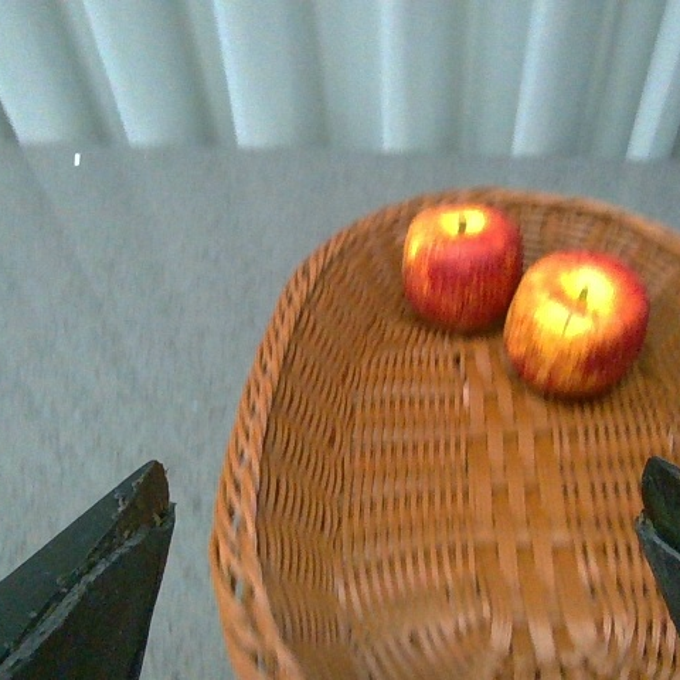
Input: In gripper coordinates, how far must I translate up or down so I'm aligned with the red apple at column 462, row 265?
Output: Down: 0.040 m
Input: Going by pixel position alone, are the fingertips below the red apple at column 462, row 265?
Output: Yes
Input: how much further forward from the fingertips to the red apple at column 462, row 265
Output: About 0.199 m
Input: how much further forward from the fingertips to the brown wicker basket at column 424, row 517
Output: About 0.109 m
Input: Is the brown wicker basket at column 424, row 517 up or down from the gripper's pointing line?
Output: Down
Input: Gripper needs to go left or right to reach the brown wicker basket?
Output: Right
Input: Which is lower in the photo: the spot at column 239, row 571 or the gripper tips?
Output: The spot at column 239, row 571
